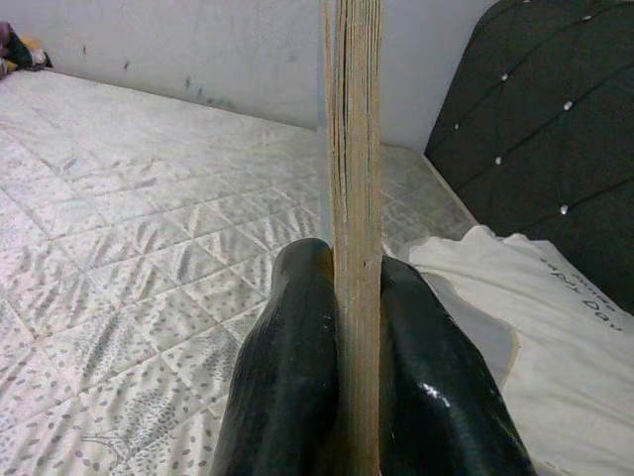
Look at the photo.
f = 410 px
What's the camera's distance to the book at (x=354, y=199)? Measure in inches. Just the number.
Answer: 2.8
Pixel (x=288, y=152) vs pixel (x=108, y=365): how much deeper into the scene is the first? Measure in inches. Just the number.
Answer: 26.7
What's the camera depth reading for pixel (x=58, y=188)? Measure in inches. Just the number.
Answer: 29.6
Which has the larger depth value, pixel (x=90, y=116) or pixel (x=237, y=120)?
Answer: pixel (x=237, y=120)
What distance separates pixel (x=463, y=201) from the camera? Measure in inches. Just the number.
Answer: 46.1
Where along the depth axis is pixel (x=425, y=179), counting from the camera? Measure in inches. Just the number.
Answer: 49.2
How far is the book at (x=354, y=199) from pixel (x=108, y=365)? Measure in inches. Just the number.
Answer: 20.4
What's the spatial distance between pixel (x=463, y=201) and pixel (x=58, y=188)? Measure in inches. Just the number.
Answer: 39.5
